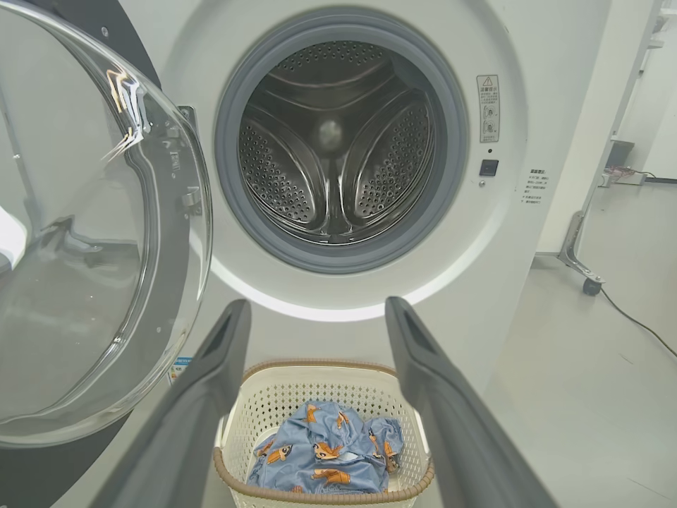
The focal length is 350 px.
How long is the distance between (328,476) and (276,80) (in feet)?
1.688

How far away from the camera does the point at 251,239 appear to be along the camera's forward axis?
512 mm

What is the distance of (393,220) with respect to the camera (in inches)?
21.14

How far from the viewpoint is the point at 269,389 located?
0.573 m

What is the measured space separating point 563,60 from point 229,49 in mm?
391

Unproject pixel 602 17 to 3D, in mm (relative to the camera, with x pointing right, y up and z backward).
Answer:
(297, 266, -404)

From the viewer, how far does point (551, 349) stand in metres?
0.894

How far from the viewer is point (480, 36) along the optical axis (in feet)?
1.358

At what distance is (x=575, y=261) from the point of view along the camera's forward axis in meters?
1.272

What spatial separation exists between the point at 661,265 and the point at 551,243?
0.581 m

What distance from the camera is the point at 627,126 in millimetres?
2975

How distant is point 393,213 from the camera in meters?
0.535

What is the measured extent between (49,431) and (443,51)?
505 mm

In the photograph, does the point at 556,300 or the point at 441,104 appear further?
the point at 556,300

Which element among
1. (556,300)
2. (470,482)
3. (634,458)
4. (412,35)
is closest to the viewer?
(470,482)

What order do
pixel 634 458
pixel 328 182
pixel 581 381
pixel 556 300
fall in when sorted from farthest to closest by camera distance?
pixel 556 300 > pixel 581 381 > pixel 634 458 > pixel 328 182

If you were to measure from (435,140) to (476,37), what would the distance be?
0.121 m

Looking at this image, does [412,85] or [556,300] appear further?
[556,300]

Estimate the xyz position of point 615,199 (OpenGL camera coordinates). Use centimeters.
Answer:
(184.4, 36.3, -240.9)

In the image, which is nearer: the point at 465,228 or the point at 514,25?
the point at 514,25

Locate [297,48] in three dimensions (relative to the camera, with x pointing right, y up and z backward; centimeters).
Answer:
(-4.7, 23.5, -39.9)

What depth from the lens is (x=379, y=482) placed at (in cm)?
46.7

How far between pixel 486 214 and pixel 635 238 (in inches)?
67.16
